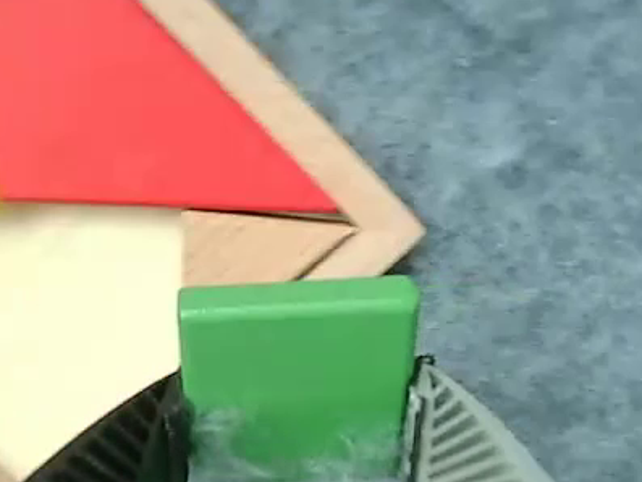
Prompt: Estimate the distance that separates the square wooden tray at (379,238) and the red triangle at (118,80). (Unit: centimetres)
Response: That's roughly 5.9 centimetres.

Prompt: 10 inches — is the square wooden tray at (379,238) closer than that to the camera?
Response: yes

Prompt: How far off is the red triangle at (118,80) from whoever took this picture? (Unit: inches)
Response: Maybe 5.5 inches.

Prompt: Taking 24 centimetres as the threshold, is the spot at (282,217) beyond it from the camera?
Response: no

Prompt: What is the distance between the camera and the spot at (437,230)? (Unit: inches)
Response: 6.2 inches, roughly.

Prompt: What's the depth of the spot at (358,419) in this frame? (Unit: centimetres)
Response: Its depth is about 12.0 centimetres.

